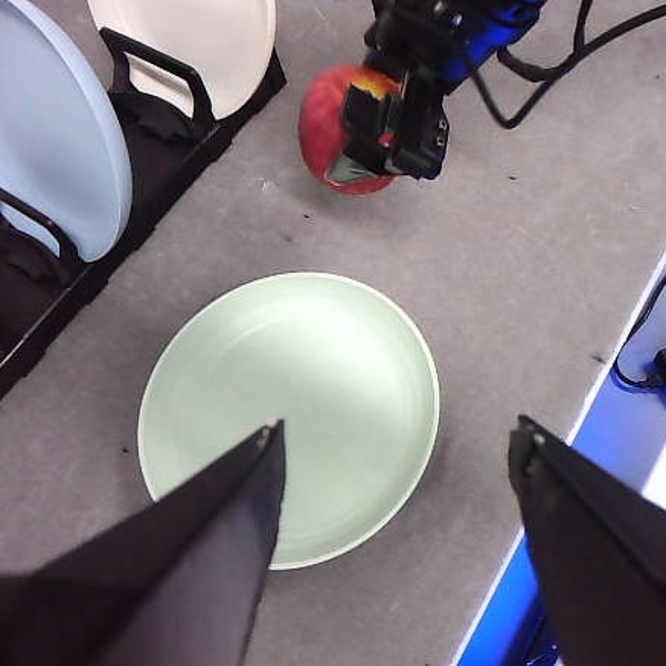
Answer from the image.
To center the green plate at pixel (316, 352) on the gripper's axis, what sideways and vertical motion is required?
left: 5.9 cm / down: 13.4 cm
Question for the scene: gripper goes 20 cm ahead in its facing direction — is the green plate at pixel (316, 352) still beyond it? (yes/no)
yes
